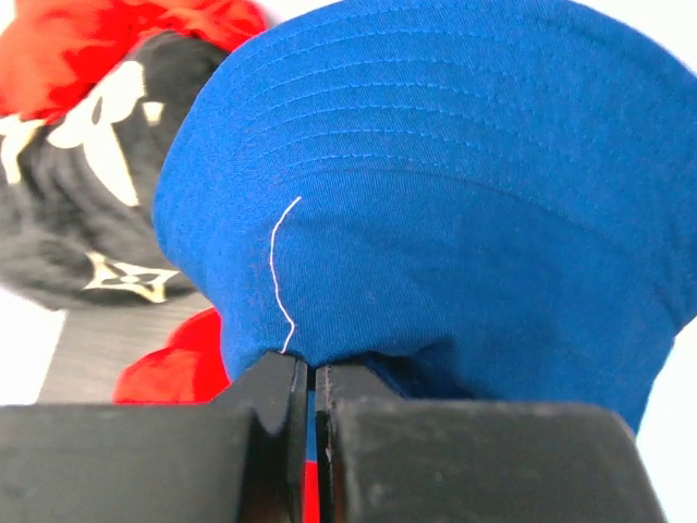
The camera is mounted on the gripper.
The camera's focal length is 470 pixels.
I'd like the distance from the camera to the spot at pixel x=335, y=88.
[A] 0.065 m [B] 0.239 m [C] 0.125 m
[C] 0.125 m

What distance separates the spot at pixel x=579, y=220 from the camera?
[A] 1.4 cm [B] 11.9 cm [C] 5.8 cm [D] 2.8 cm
[B] 11.9 cm

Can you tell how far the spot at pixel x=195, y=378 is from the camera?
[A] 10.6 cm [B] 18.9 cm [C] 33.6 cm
[C] 33.6 cm

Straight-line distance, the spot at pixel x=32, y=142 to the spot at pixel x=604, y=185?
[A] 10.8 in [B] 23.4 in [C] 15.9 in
[B] 23.4 in

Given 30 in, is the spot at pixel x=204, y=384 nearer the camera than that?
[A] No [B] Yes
[B] Yes

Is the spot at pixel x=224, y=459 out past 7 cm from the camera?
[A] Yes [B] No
[B] No

